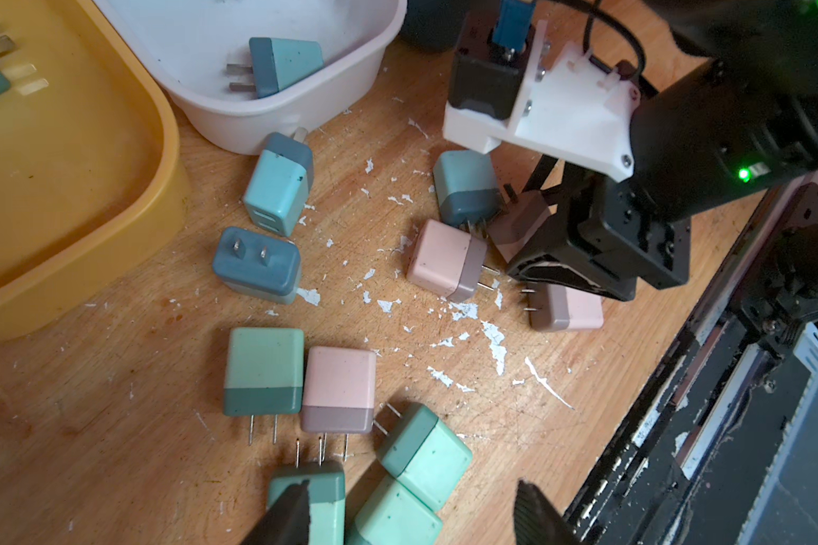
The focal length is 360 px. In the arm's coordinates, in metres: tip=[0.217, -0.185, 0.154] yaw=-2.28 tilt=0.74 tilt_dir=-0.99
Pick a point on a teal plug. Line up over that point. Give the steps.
Teal plug: pixel (424, 455)
Spot straight below the gripper: (354, 435)
Error right in the picture ≈ 0.039 m
Error up in the picture ≈ -0.009 m
Picture right, in the arm's axes = (cos(yaw), sin(yaw)) = (cos(-2.28), sin(-2.28)) = (-0.651, -0.759)
Picture up, in the arm's axes = (-sin(yaw), cos(yaw)) = (0.759, -0.651)
Move = error right * picture right + error up * picture up = 0.039 * (-0.651, -0.759) + (-0.009) * (0.759, -0.651) = (-0.032, -0.024) m
Target = tip + move = (0.217, -0.185) + (-0.032, -0.024) = (0.185, -0.209) m
Length of the move = sqrt((-0.032)^2 + (-0.024)^2) = 0.040 m
Lined up before the move (within 0.02 m)? 0.040 >= 0.02, so no
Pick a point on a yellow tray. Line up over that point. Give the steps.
Yellow tray: pixel (44, 186)
Spot straight below the gripper: (354, 435)
Error right in the picture ≈ -0.185 m
Error up in the picture ≈ 0.135 m
Picture right, in the arm's axes = (cos(yaw), sin(yaw)) = (cos(-2.28), sin(-2.28)) = (-0.651, -0.759)
Picture up, in the arm's axes = (-sin(yaw), cos(yaw)) = (0.759, -0.651)
Move = error right * picture right + error up * picture up = -0.185 * (-0.651, -0.759) + 0.135 * (0.759, -0.651) = (0.223, 0.053) m
Target = tip + move = (0.217, -0.185) + (0.223, 0.053) = (0.440, -0.132) m
Length of the move = sqrt(0.223^2 + 0.053^2) = 0.229 m
Lined up before the move (within 0.02 m)? 0.229 >= 0.02, so no
